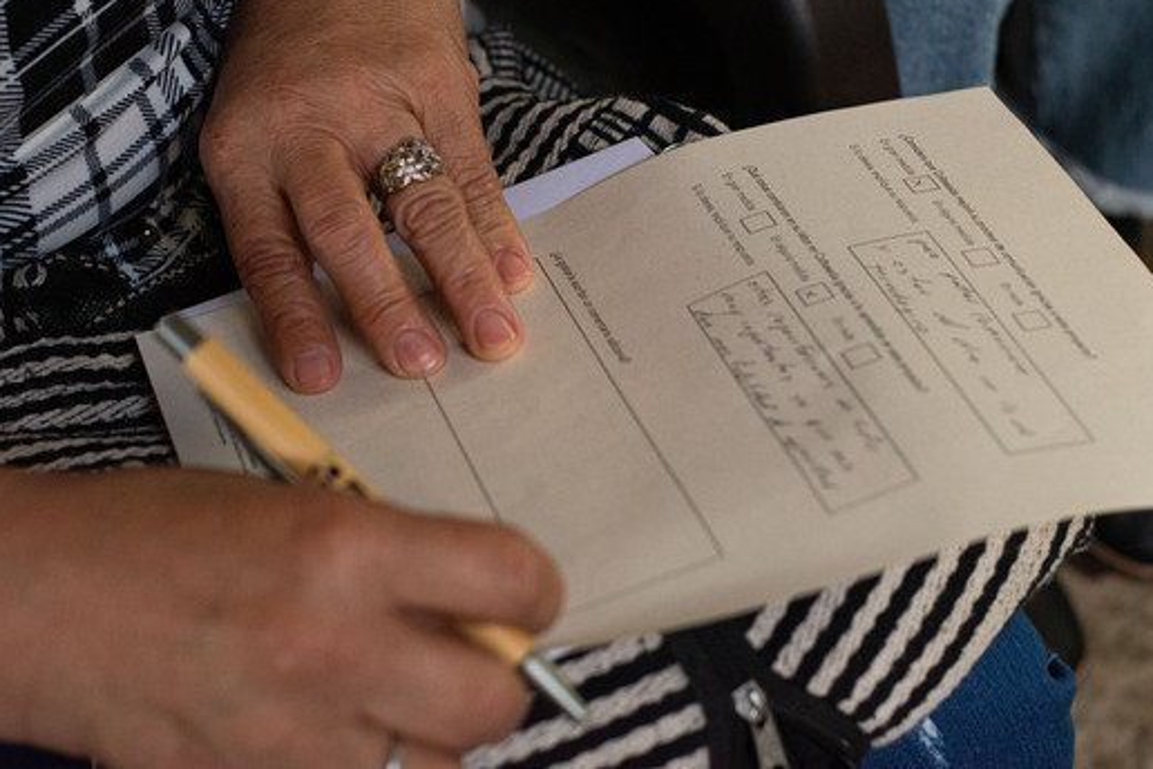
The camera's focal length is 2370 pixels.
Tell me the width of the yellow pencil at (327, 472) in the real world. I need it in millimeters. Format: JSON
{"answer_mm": 9}

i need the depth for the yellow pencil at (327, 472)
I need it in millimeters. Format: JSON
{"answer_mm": 613}

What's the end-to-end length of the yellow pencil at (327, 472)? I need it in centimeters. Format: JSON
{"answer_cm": 14.8}

